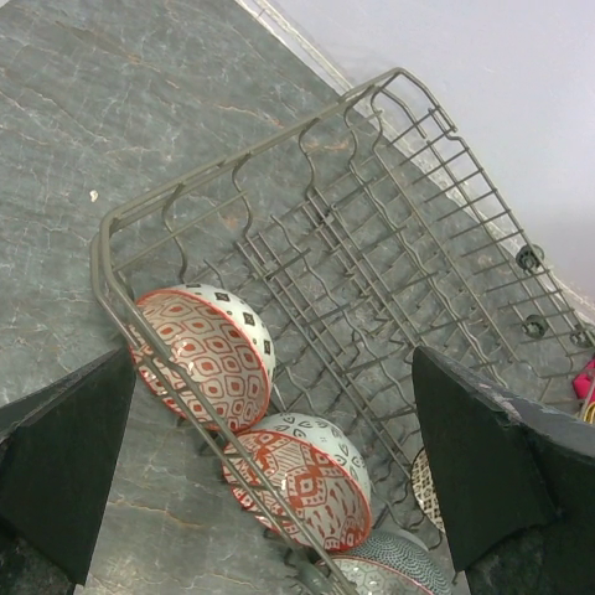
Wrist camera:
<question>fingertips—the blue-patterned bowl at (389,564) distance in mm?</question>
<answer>260</answer>
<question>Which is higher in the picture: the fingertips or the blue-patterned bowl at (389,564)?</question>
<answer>the fingertips</answer>
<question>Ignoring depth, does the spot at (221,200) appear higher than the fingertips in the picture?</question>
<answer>yes</answer>
